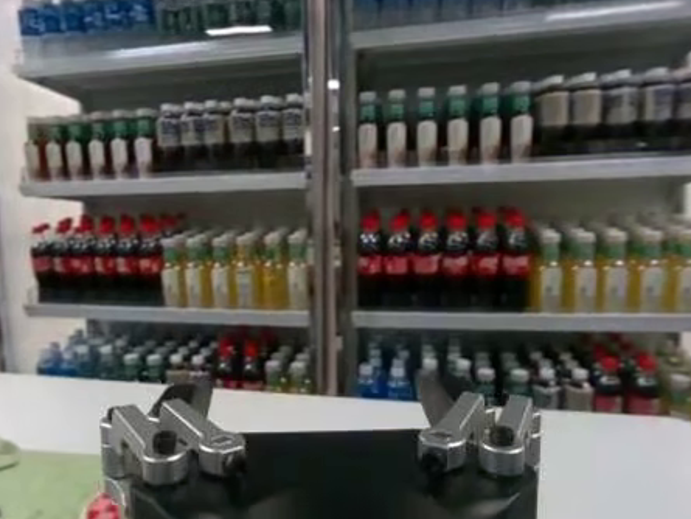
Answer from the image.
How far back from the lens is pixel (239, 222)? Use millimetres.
Along the camera's viewing axis, pixel (239, 222) is 1659 millimetres out.
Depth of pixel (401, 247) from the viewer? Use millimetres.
The estimated depth of pixel (401, 247) from the camera is 1321 millimetres.
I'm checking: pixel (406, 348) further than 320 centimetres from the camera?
no
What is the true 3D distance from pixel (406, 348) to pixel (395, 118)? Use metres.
The estimated distance from pixel (395, 118) to pixel (406, 348) is 0.634 metres.
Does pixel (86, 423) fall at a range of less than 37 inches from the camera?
yes
